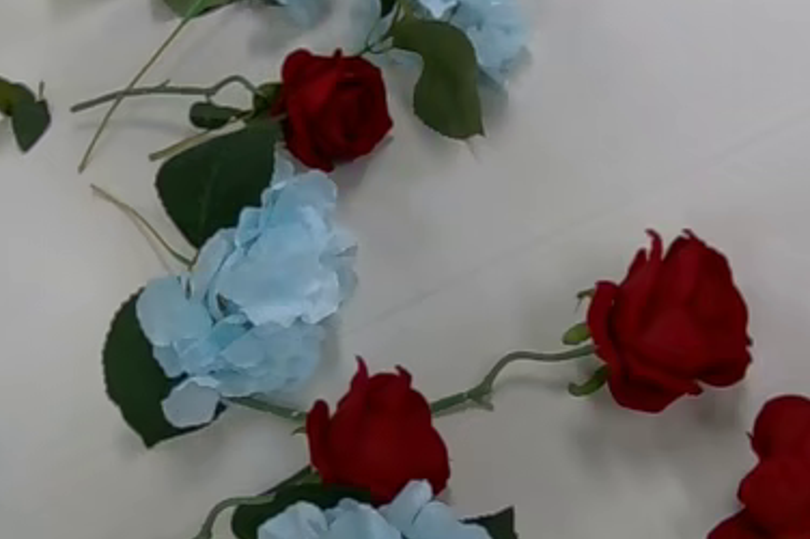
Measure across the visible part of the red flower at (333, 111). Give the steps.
Physical span ≈ 7.6 cm
Endpoints: (309, 52), (353, 158)
Span in pixels = √((353 - 309)² + (158 - 52)²) = 115 px
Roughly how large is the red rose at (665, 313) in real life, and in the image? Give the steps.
Physical span ≈ 7.7 cm
Endpoints: (642, 248), (694, 392)
Span in pixels = √((694 - 642)² + (392 - 248)²) = 153 px
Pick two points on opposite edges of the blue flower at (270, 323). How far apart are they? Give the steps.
Physical span ≈ 9.8 cm
Endpoints: (202, 251), (313, 368)
Span in pixels = √((313 - 202)² + (368 - 251)²) = 161 px
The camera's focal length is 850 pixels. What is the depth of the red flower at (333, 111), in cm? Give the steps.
Distance = focal length × physical span / span in pixels = 850 × 7.6 / 115 = 56.2 cm
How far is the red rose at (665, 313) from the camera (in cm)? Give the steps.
Distance = focal length × physical span / span in pixels = 850 × 7.7 / 153 = 42.8 cm
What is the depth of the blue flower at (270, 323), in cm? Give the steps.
Distance = focal length × physical span / span in pixels = 850 × 9.8 / 161 = 51.7 cm
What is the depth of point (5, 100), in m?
0.758
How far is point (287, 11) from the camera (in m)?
0.713
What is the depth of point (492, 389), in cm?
47.9
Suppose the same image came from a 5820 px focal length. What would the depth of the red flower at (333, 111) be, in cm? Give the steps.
Distance = focal length × physical span / span in pixels = 5820 × 7.6 / 115 = 384.6 cm
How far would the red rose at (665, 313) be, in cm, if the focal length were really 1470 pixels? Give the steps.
Distance = focal length × physical span / span in pixels = 1470 × 7.7 / 153 = 74.0 cm
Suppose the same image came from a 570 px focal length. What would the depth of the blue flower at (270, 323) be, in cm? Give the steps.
Distance = focal length × physical span / span in pixels = 570 × 9.8 / 161 = 34.7 cm
